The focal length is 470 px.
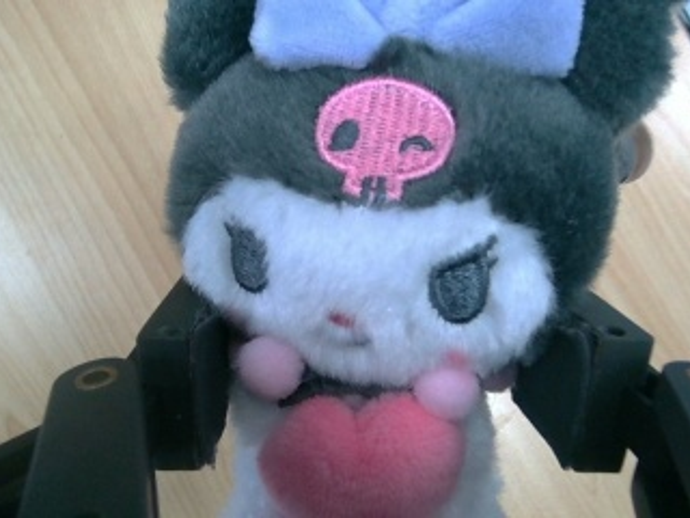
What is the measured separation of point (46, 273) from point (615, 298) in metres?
0.358

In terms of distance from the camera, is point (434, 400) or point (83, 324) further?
point (83, 324)

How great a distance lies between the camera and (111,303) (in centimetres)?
27.6

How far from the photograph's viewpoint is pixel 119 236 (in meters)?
0.278

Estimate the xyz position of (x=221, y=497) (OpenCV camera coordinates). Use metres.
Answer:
(-0.074, 0.143, 0.276)

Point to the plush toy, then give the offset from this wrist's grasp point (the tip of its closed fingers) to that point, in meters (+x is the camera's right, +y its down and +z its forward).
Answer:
(378, 260), offset (0.000, -0.008, -0.045)

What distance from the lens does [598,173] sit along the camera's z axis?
0.218 ft

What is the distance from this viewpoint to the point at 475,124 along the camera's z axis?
63mm

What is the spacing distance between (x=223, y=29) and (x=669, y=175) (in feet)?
1.133

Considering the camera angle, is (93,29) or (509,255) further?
(93,29)

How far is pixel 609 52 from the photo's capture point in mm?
64

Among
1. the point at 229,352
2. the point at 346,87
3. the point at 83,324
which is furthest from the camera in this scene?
the point at 83,324

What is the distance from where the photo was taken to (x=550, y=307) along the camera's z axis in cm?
7.5

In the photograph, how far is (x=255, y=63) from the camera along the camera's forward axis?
0.067m

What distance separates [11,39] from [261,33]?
1.010 ft

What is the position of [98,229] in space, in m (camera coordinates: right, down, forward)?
(-0.150, -0.018, 0.277)

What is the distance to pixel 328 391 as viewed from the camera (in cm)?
7.9
